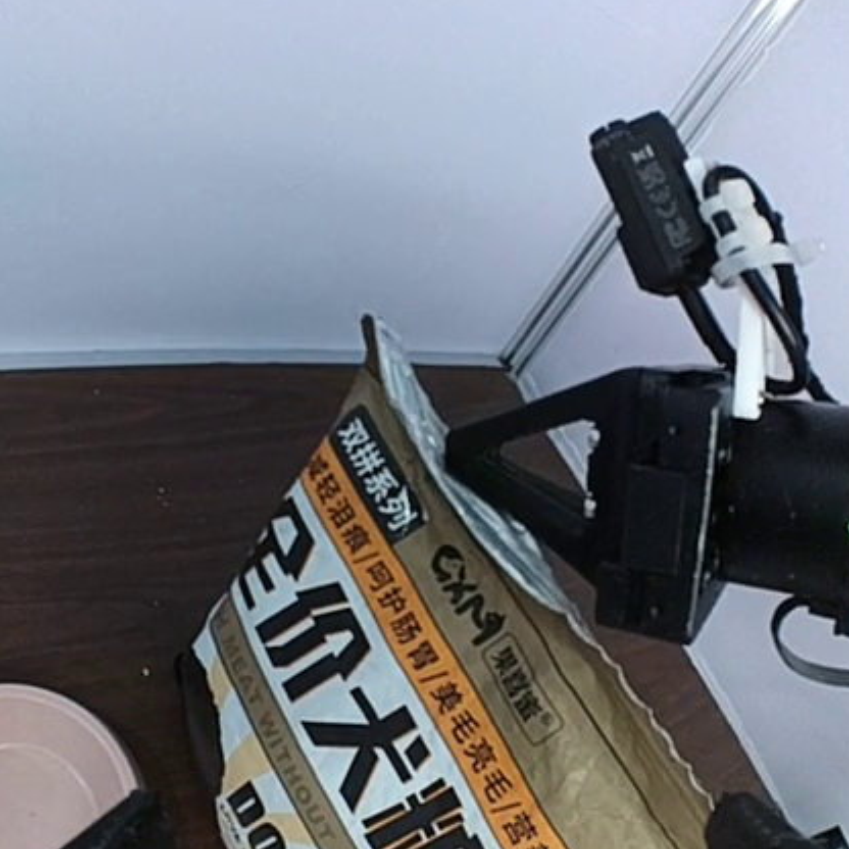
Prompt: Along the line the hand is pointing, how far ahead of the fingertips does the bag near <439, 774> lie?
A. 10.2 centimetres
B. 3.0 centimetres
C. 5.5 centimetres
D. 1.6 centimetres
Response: A

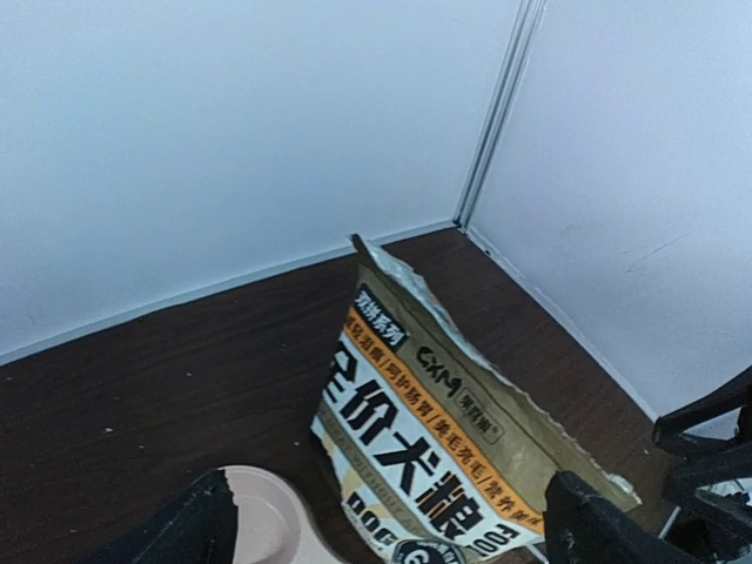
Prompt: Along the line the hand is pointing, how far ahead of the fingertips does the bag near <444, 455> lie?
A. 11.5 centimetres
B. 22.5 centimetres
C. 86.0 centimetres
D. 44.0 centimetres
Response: A

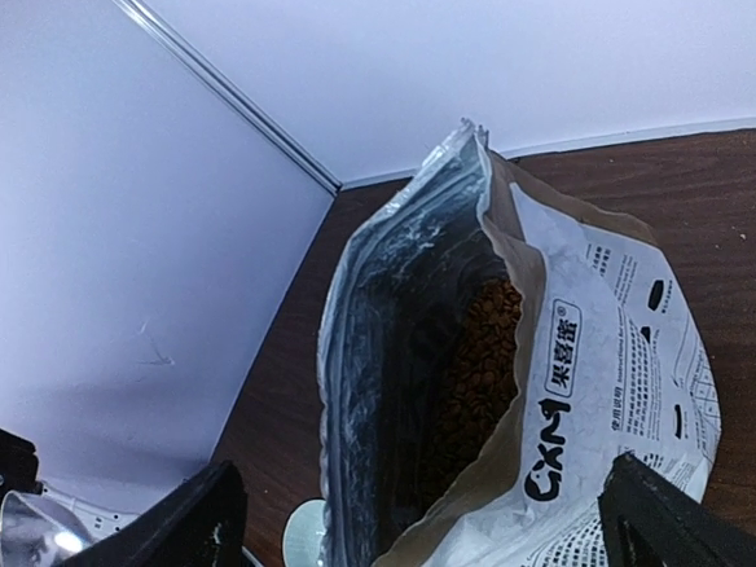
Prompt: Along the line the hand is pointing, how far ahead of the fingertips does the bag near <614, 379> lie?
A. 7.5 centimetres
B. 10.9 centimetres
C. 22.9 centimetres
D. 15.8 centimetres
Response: A

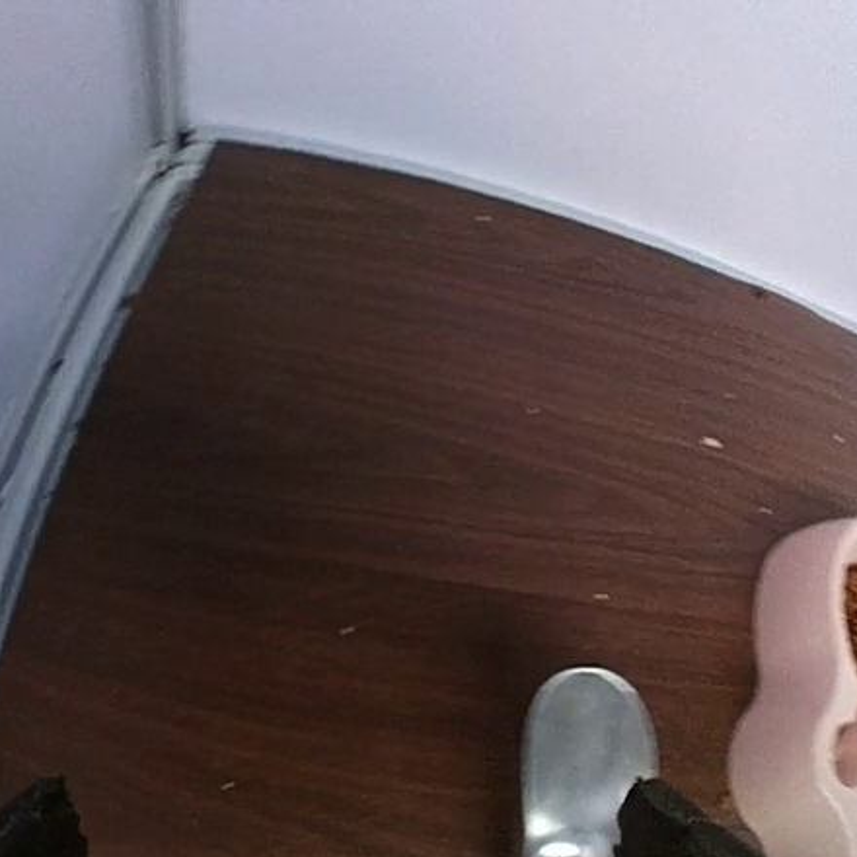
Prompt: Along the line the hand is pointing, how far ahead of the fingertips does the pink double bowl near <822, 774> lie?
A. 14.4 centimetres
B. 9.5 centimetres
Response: B

